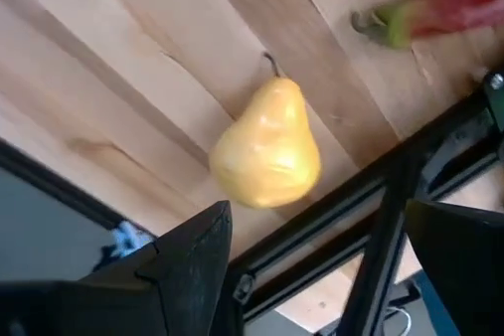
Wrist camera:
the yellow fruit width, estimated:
7 cm
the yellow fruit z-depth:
21 cm
